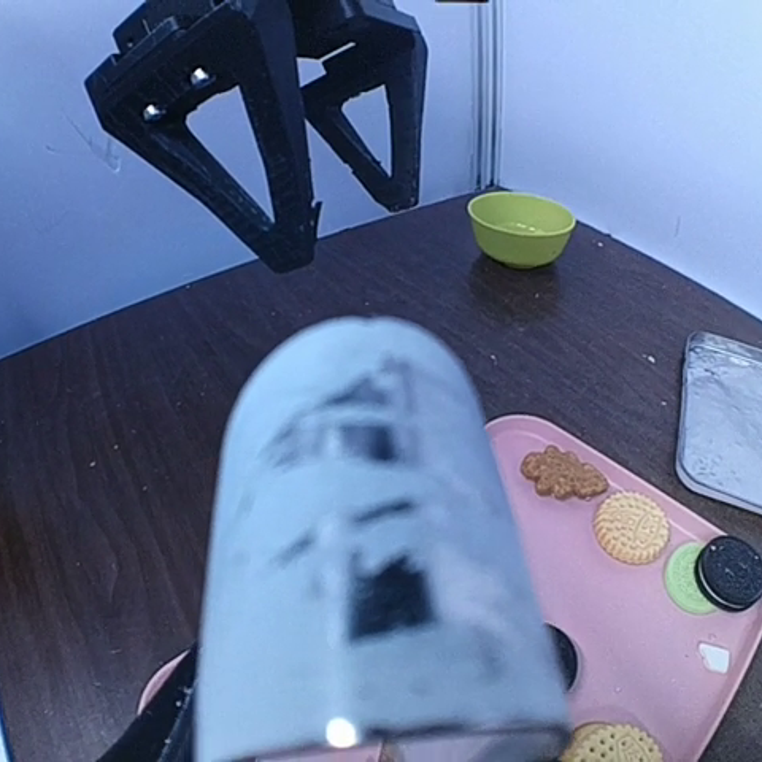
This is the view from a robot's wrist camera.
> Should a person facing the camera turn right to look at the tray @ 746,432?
no
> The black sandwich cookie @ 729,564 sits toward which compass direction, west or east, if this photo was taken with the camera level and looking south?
west
